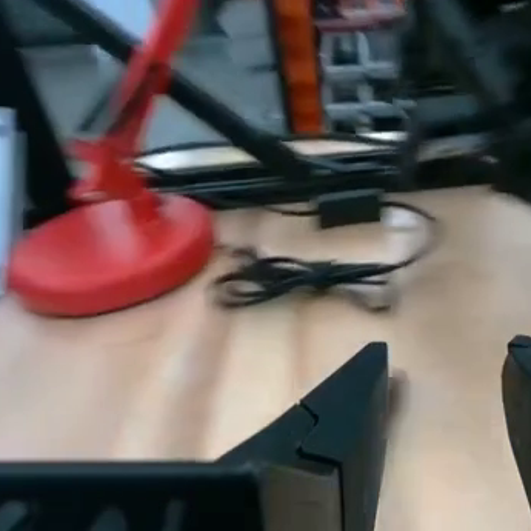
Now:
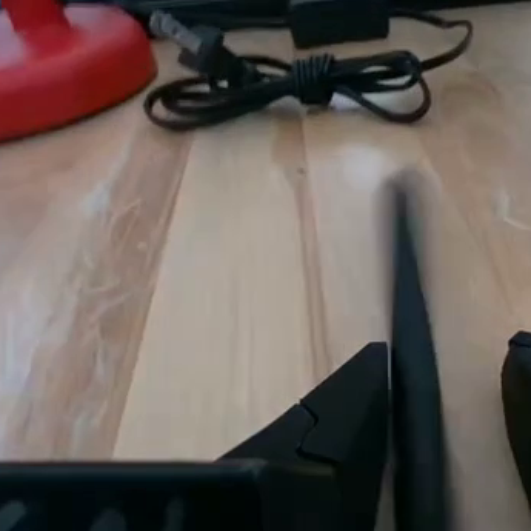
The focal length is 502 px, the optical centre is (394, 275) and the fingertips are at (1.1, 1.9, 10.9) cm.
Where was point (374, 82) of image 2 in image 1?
[362, 278]
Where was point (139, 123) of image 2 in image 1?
[204, 300]
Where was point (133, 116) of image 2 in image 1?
[200, 292]
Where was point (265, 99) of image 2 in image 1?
[289, 287]
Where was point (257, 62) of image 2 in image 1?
[284, 261]
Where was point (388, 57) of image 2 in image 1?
[369, 264]
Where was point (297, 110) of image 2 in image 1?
[311, 293]
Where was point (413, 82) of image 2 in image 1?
[387, 278]
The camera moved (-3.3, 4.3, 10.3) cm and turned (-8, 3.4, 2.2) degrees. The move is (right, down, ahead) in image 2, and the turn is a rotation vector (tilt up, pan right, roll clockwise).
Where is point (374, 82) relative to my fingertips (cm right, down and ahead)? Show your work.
Match in image 1: (362, 278)
Lens distortion: small
With the camera's turn undone = (362, 278) rotated by (8, -3.4, -2.2) degrees = (330, 209)
Disparity in y = 209 - 82 = 127 px
Pixels from centre = 209 - 275 = -66 px
Depth = (focal length × move down - pixels from centre × move ahead) / disparity = (502 × 4.3 - (-66) × 10.3) / 127 = (2158.6 - (-679.8)) / 127 = 2838.4 / 127 = 22.3 cm
Right of the camera = (x - centre x) × depth / focal length = (374 - 394) × 22.3 / 502 = -0.9 cm
Down from the camera = (y - centre y) × depth / focal length = (82 - 275) × 22.3 / 502 = -8.6 cm
Offset = (right, down, depth) - fingertips = (-0.9, -8.6, 22.3) - (1.1, 1.9, 10.9) = (-2.0, -10.5, 11.4) cm
Is that point where the fingertips would close? no
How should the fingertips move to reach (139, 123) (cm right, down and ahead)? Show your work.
Match in image 1: (204, 300)
Lens distortion: small
With the camera's turn undone = (204, 300) rotated by (8, -3.4, -2.2) degrees = (168, 238)
Disparity in y = 238 - 123 = 115 px
Pixels from centre = 238 - 275 = -37 px
Depth = (focal length × move down - pixels from centre × move ahead) / disparity = (502 × 4.3 - (-37) × 10.3) / 115 = (2158.6 - (-381.1)) / 115 = 2539.7 / 115 = 22.1 cm
Right of the camera ≈ -11.4 cm
Down from the camera ≈ -6.8 cm
Offset = (right, down, depth) - fingertips = (-11.4, -6.8, 22.1) - (1.1, 1.9, 10.9) = (-12.5, -8.7, 11.2) cm
Is that point where the fingertips would close? no
